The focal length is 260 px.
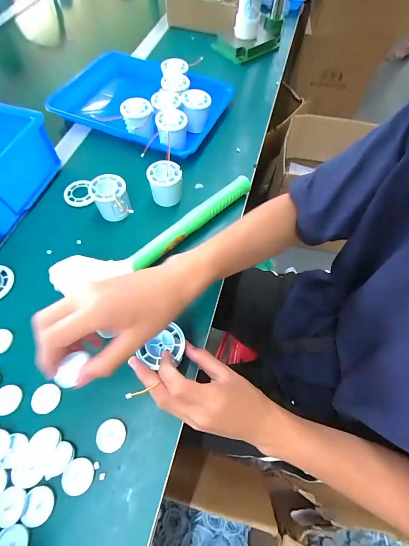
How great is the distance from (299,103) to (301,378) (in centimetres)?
120.9

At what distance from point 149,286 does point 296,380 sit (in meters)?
0.357

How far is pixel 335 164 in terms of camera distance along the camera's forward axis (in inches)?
12.09

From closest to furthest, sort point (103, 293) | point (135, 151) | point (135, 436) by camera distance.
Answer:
point (103, 293) → point (135, 436) → point (135, 151)

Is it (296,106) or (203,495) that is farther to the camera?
(296,106)

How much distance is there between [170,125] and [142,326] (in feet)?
1.244

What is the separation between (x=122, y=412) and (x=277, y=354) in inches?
12.21

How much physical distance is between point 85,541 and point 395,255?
16.70 inches

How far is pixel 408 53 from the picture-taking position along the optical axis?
1907mm

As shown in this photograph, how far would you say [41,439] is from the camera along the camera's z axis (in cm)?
28.4

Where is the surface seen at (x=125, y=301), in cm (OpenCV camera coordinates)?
(-6.9, 2.5, 22.1)

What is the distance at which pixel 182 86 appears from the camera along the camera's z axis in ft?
1.655

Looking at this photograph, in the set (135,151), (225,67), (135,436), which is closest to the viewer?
(135,436)

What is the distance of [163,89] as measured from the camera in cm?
49.6

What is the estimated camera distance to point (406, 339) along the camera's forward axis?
10.57 inches

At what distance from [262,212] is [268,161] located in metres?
0.999

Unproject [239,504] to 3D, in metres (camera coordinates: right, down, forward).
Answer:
(0.072, 0.471, 0.522)

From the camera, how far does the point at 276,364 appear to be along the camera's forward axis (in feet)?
1.657

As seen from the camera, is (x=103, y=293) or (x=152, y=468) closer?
(x=103, y=293)

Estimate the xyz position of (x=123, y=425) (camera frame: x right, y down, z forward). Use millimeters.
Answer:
(-94, 177, 297)

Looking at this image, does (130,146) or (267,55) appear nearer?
(130,146)

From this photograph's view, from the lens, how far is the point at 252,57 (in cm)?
65.8

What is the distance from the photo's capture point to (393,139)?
0.804ft
